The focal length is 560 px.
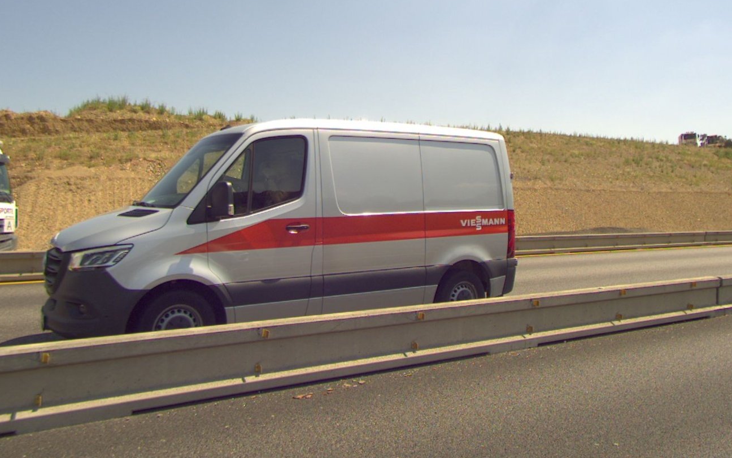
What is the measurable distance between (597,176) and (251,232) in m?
65.7

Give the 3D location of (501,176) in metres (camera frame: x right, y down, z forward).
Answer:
(1.66, -0.62, 6.85)

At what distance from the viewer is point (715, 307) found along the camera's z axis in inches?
308

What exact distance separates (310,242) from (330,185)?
0.90m

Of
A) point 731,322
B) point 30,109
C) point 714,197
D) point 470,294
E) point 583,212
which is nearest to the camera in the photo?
point 470,294

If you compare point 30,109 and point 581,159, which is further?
point 581,159

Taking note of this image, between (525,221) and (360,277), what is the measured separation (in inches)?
96.8

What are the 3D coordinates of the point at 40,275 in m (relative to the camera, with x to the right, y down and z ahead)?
(-5.71, 0.78, 9.61)

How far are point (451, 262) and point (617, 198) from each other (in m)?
59.8

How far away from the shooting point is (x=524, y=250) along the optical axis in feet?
23.1

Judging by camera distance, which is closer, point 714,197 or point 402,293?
point 402,293

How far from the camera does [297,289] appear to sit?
5.44m

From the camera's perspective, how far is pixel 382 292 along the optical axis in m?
5.93

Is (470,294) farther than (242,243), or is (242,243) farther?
(470,294)

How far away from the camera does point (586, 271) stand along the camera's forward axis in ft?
38.2

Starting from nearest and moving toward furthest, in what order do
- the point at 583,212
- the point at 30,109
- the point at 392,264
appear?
the point at 392,264
the point at 30,109
the point at 583,212

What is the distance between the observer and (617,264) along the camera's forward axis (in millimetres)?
12890

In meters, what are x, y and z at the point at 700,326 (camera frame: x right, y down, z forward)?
(3.99, 1.11, 6.90)

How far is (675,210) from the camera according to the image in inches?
2457

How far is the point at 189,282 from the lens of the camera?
16.3ft

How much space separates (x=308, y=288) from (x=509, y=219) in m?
2.81

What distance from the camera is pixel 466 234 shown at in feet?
21.4

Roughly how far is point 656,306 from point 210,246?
5.59 m
